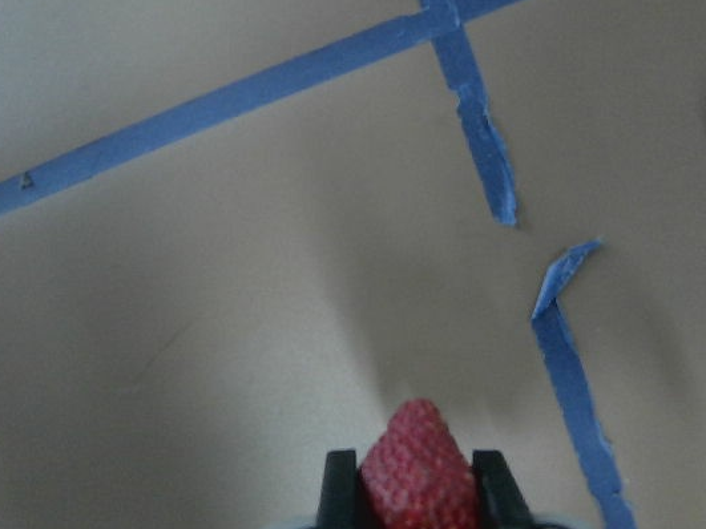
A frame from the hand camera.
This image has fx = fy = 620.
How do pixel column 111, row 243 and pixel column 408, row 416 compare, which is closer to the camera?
pixel column 408, row 416
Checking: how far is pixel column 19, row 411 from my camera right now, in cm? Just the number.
20.2
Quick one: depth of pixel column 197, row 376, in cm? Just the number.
19.3
